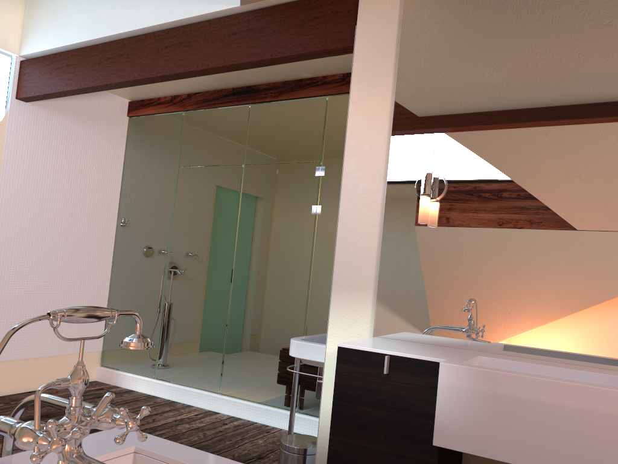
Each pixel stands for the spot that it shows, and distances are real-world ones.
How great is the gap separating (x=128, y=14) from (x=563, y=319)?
309cm

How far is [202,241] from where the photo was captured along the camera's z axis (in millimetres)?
4259

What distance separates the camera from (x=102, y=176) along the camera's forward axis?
4632 mm

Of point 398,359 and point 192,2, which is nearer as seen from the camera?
point 398,359

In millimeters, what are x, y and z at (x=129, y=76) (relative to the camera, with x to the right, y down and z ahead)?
(-1125, -1108, 3352)

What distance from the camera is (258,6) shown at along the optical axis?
2946 millimetres

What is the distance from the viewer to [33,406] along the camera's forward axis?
381 centimetres

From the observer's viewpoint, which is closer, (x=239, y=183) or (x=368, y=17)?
(x=368, y=17)

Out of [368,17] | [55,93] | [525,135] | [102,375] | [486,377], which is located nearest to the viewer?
[486,377]

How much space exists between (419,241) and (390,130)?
53 centimetres

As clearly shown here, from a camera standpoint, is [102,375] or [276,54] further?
[102,375]

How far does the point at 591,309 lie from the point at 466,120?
0.89m

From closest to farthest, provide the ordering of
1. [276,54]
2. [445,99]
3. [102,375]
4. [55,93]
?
[445,99] < [276,54] < [55,93] < [102,375]

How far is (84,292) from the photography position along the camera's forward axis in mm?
4538

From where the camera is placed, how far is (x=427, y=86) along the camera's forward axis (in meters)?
2.33

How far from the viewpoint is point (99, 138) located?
459cm

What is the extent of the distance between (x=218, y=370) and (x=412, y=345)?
2296 millimetres

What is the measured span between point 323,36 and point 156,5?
4.16 ft

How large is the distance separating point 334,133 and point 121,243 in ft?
7.25

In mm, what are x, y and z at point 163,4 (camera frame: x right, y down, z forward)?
(-885, -1516, 3261)

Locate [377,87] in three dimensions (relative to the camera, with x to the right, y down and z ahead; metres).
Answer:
(0.32, -0.77, 2.47)

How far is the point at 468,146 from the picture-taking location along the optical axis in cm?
221

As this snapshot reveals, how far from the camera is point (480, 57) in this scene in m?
2.23
